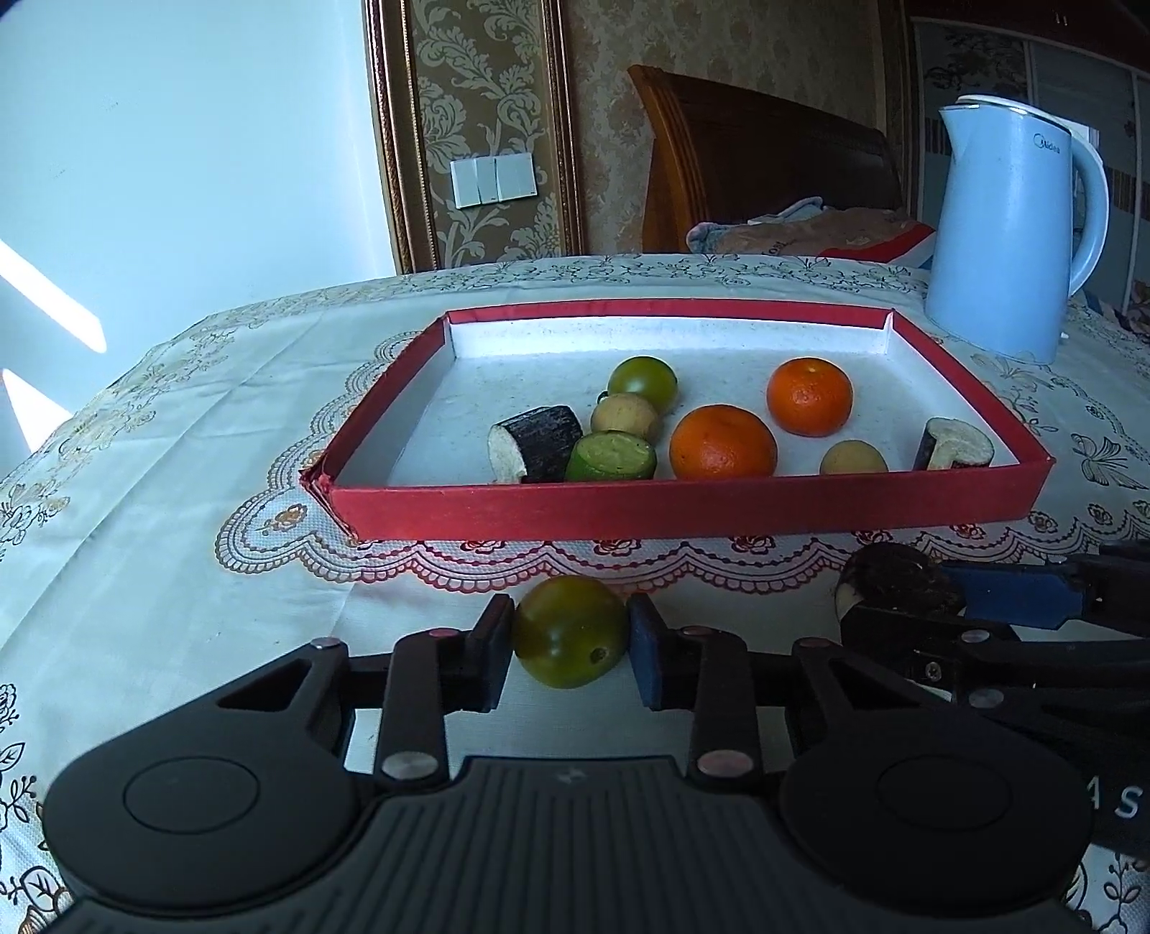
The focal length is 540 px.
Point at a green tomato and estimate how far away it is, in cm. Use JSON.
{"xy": [568, 634], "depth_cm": 13.7}
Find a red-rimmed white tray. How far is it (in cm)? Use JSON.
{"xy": [405, 471], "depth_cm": 25.3}
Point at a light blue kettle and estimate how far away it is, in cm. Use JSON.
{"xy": [1004, 270], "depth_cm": 31.7}
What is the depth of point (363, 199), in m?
0.770
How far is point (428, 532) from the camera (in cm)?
20.4
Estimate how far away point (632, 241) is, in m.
1.205
